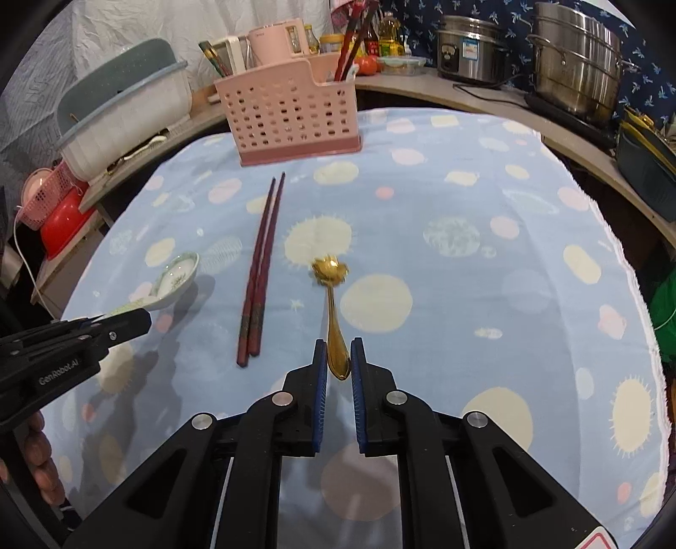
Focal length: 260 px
Find the gold spoon and give the pixel.
Answer:
333,304
How far is pixel 289,303 from me, looking through this camera? In cm, please. Just the number.
Answer:
19.6
Find a pink caddy and give the pixel.
Answer:
292,112
how far away is pixel 458,284 from the camera in this shot
In cm, please. Just the number.
Answer:
18.2
